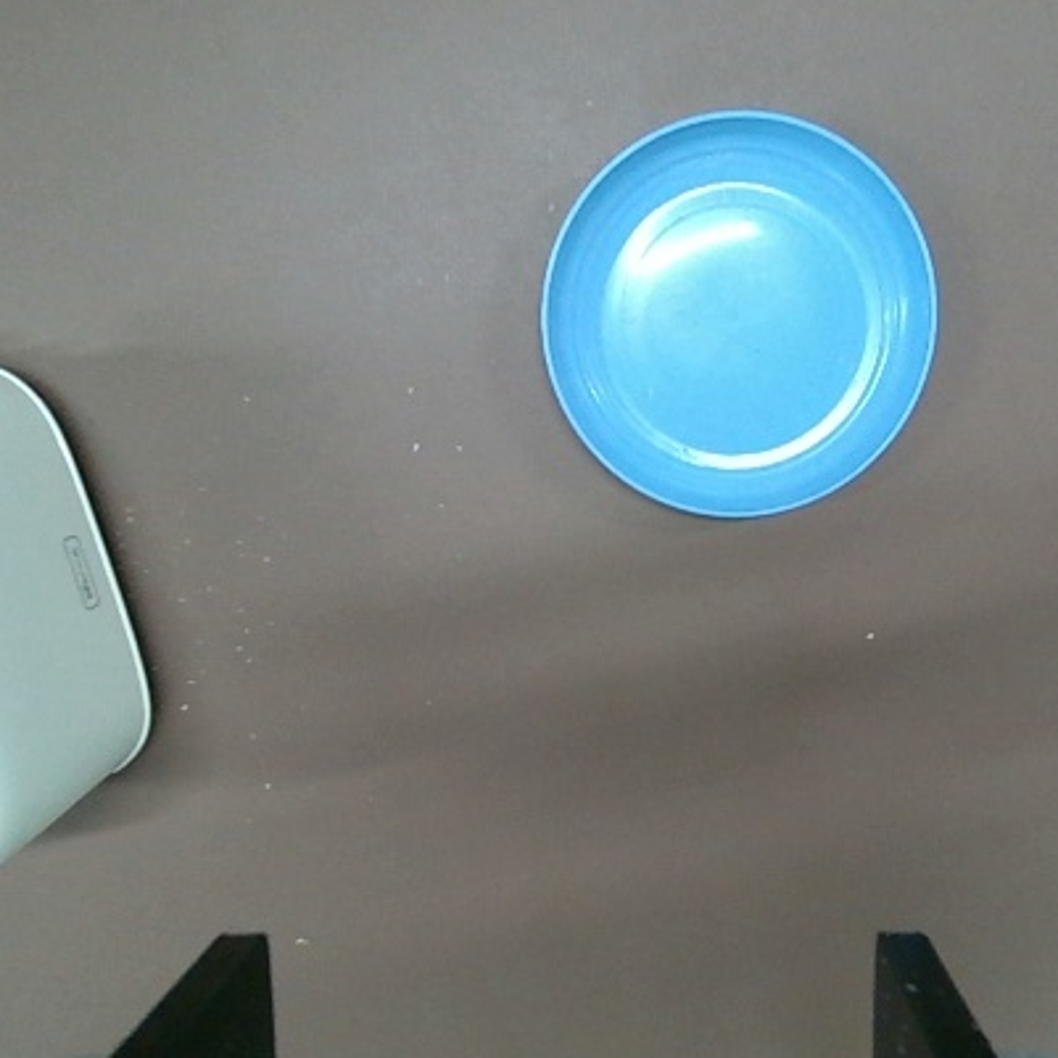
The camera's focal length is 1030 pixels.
Does the blue plate seen at (x=742, y=294) lie within pixel columns 0 to width / 2?
Answer:
No.
From the viewpoint of someone looking out from the camera, is the blue plate seen at (x=742, y=294) on their left or right?
Answer:
Right.
